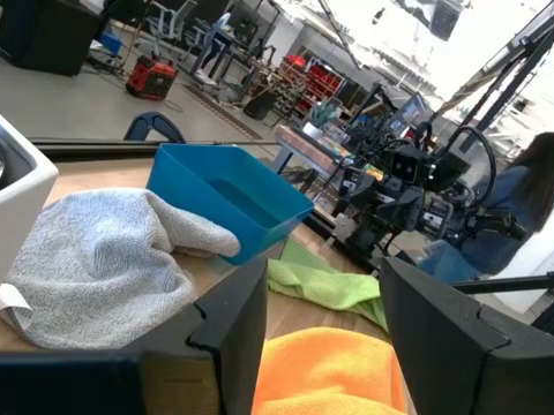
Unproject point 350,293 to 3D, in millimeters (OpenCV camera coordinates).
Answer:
(109, 128, 550)

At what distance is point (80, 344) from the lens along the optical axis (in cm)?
26.3

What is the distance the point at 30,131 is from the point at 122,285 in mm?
2393

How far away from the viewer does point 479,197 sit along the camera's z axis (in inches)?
22.19

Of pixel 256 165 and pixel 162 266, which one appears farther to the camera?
pixel 256 165

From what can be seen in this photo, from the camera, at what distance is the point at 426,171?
0.602 m

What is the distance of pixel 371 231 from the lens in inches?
29.08

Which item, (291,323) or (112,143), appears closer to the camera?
(291,323)

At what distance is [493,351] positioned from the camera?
0.184 ft

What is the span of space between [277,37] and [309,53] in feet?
1.465

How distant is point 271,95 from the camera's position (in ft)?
15.583

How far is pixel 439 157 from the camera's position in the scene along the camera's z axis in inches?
23.47

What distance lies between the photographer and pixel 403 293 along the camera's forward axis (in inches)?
3.41

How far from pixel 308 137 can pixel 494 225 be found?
1.510m

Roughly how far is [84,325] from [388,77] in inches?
187.14

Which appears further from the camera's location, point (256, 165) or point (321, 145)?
point (321, 145)

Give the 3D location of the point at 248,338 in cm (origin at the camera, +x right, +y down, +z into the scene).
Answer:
(-0.6, 2.7, 7.8)
